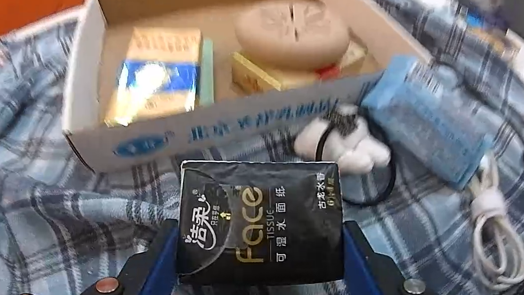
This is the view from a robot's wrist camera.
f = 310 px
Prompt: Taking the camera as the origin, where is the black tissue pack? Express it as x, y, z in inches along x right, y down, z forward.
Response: (0.0, 1.1, 4.3)

